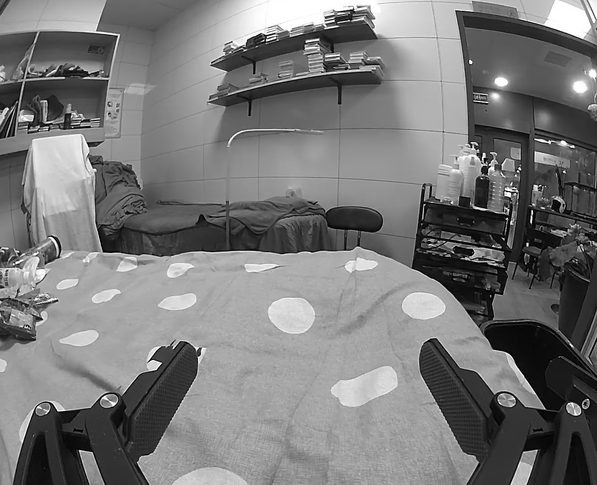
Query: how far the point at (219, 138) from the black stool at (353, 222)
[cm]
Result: Just about 129 cm.
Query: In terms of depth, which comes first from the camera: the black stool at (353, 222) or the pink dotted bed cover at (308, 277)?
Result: The pink dotted bed cover is closer.
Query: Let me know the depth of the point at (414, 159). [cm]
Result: The point at (414, 159) sits about 135 cm away.
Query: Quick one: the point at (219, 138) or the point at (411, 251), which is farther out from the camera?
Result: Probably the point at (219, 138).
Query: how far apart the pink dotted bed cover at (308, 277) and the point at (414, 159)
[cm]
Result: Roughly 117 cm.
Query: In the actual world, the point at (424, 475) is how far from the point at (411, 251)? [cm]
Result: They're about 146 cm apart.
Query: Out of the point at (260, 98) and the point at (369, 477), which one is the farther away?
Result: the point at (260, 98)
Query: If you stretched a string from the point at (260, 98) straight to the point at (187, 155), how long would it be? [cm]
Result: 90 cm or so.
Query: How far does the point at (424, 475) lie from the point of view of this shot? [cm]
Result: It's roughly 11 cm from the lens.
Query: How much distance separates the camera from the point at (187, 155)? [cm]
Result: It's roughly 226 cm from the lens.
